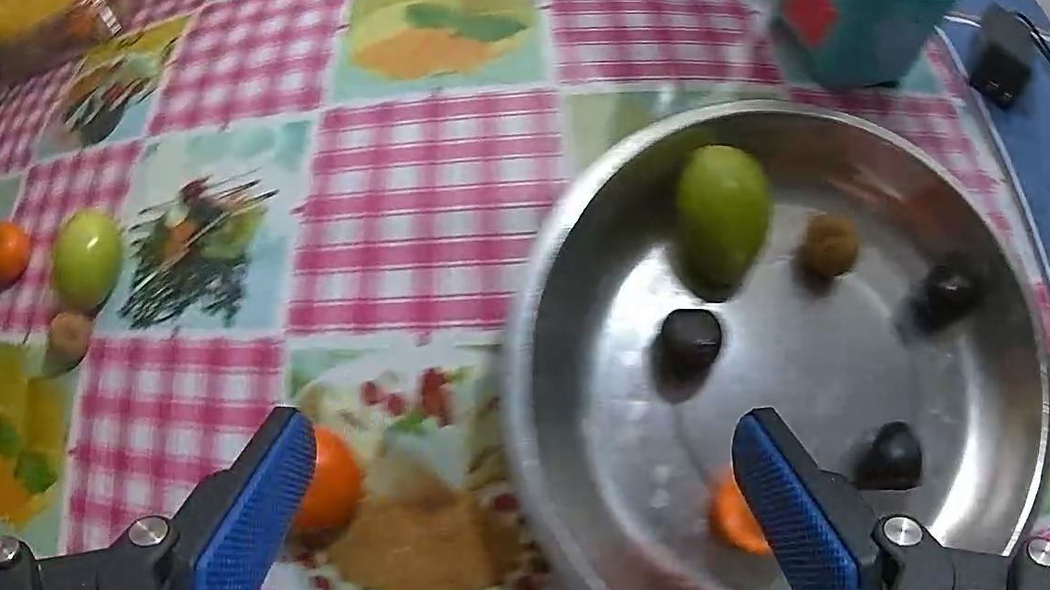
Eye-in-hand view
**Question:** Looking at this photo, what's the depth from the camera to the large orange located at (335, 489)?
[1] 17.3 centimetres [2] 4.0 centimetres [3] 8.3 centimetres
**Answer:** [1]

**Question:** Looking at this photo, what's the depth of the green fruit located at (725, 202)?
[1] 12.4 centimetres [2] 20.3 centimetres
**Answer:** [2]

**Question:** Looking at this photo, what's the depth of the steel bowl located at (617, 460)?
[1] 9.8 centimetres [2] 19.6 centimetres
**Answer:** [2]

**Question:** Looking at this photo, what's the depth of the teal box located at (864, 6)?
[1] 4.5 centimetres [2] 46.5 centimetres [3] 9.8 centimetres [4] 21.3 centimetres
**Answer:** [4]

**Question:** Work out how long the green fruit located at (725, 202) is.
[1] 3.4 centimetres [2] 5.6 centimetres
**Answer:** [2]

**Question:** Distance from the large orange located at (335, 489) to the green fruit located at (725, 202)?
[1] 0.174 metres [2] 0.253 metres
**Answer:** [1]

